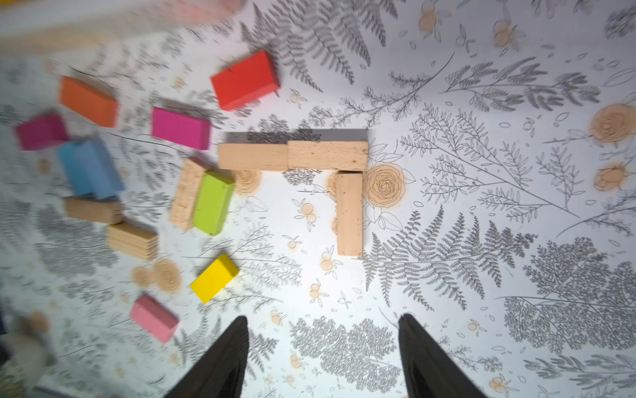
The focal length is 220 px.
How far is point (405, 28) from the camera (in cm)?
18.7
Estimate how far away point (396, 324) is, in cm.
23.9
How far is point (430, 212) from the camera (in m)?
0.211
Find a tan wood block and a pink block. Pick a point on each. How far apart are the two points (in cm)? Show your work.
Tan wood block: at (328, 155), depth ≈ 20.5 cm
Pink block: at (180, 129), depth ≈ 22.9 cm
Offset across the image ≈ 15.5 cm
Depth offset = 22.9 - 20.5 = 2.4 cm
Distance = sqrt(offset across the image^2 + depth offset^2) = sqrt(15.5^2 + 2.4^2) = 15.7 cm
